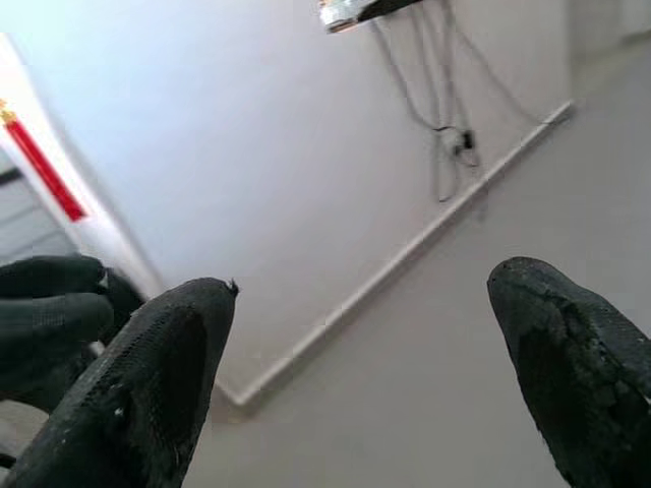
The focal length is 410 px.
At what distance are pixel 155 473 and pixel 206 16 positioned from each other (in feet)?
3.274

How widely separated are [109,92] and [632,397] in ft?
3.127

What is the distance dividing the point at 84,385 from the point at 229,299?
0.126 ft

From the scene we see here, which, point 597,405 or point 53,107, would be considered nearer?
point 597,405

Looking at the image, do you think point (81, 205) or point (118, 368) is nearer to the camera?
point (118, 368)

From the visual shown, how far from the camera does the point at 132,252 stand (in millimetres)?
912

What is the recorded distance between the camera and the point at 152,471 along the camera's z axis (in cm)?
6.7

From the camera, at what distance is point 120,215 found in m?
0.884

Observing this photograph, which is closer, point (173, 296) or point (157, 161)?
point (173, 296)

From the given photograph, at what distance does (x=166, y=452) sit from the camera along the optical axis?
0.228 ft

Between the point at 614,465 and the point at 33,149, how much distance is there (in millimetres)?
1140

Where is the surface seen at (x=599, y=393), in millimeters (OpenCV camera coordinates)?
(42, 24, 64)

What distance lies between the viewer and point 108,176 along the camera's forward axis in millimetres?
855

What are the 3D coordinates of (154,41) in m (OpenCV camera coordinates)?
(-0.354, -0.409, 0.846)

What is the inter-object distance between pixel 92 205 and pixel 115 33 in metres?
0.357

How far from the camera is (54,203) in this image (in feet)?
3.484

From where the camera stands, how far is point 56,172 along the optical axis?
0.915m

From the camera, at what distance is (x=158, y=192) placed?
901 millimetres

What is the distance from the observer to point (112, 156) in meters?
0.846

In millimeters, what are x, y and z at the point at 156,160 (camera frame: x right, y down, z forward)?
(-367, -173, 889)

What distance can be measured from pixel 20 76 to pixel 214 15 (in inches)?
15.48
